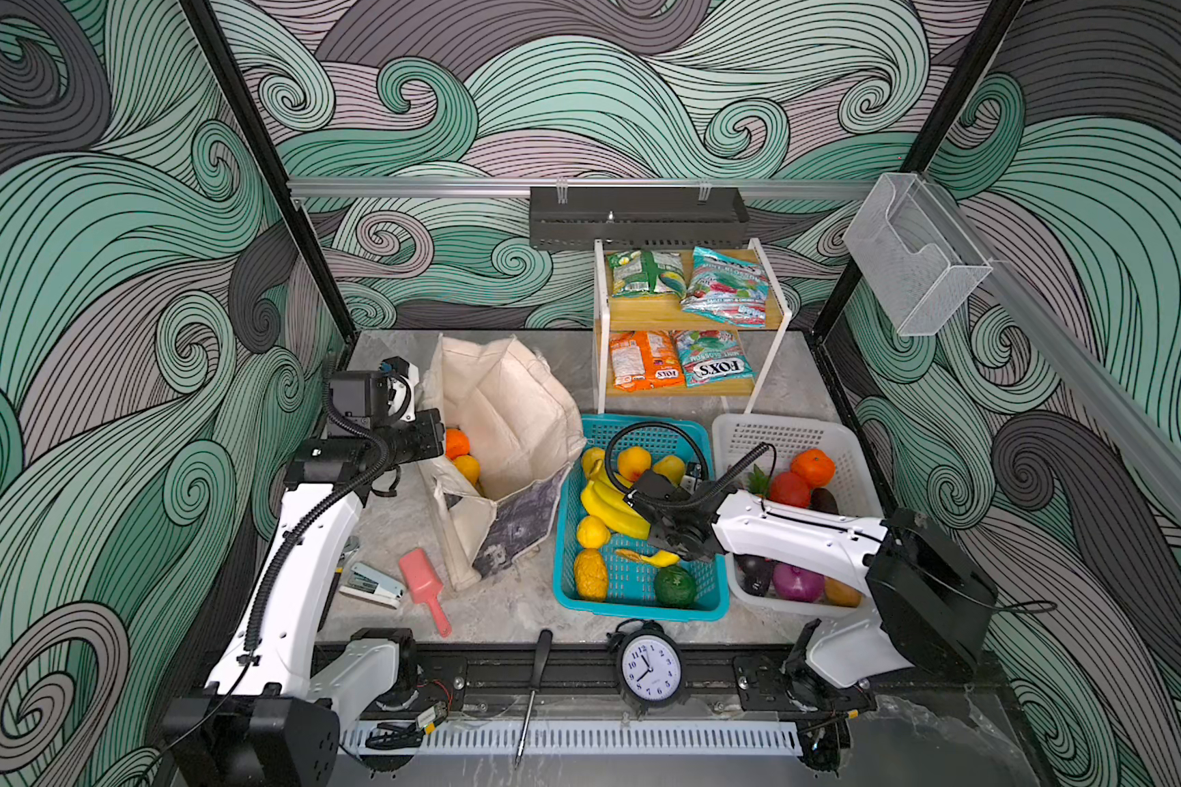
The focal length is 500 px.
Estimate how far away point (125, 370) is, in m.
0.640
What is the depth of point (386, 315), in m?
1.242
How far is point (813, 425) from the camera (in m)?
0.937
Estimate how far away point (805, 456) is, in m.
0.941
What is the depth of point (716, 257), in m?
0.854
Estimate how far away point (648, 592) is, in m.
0.839
